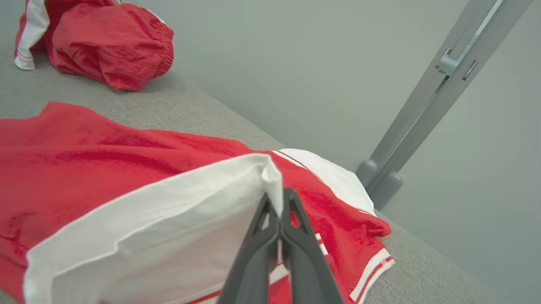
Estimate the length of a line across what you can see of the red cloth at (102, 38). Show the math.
Real size ≈ 19.3 cm
Opposite edges: (20, 20), (173, 54)
Apparent size = √((173 - 20)² + (54 - 20)²) = 157 px
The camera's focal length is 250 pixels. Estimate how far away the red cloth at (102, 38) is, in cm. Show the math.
Distance = focal length × real size / apparent size = 250 × 19.3 / 157 = 30.7 cm
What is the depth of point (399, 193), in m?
0.583
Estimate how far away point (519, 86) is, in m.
0.379
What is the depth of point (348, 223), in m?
0.267
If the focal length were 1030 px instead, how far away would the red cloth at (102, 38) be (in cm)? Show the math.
Distance = focal length × real size / apparent size = 1030 × 19.3 / 157 = 126.6 cm
